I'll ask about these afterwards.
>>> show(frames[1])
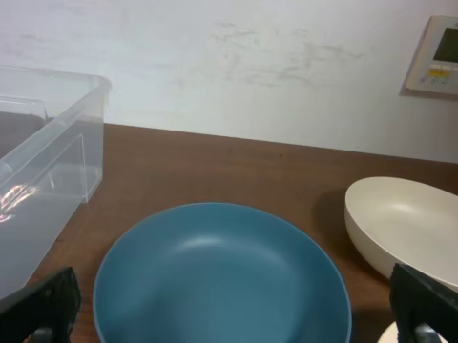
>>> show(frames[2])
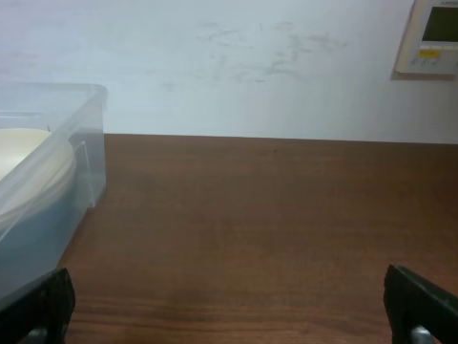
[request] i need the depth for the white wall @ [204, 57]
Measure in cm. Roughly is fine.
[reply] Approximately 55 centimeters
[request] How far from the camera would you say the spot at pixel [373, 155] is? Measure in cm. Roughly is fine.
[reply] Approximately 59 centimeters
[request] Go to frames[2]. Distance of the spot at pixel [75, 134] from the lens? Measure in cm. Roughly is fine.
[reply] Approximately 32 centimeters
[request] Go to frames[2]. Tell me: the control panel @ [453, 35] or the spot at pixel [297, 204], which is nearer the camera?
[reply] The spot at pixel [297, 204]
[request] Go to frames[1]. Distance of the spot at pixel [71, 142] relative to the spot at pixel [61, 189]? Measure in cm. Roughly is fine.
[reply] Approximately 5 centimeters
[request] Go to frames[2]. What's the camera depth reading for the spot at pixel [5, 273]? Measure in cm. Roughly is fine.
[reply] Approximately 22 centimeters
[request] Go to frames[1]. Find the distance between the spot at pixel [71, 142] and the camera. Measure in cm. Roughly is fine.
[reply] Approximately 31 centimeters
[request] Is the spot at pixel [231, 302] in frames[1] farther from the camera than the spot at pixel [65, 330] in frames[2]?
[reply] Yes
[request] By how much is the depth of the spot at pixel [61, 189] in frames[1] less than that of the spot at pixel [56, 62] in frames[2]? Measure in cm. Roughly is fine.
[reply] 24 centimeters
